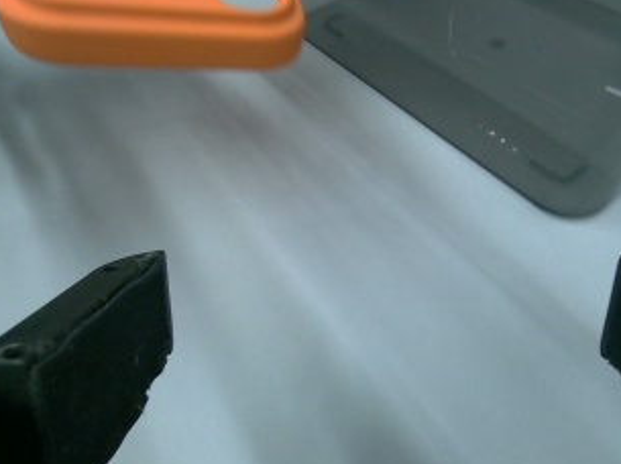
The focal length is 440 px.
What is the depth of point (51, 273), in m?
0.194
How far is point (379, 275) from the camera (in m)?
0.181
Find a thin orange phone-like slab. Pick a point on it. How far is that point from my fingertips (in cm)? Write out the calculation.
Where the fingertips would meet: at (376, 257), depth ≈ 11.2 cm
Thin orange phone-like slab: at (157, 27), depth ≈ 10.5 cm
Forward = object depth - fingertip depth = 10.5 - 11.2 = -0.7 cm
Right of the fingertips ≈ -5.3 cm
Down from the fingertips ≈ -5.5 cm
Straight-line distance = √(forward² + right² + down²) = √((-0.7)² + (-5.3)² + (-5.5)²) = 7.7 cm
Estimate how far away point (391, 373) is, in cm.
15.8
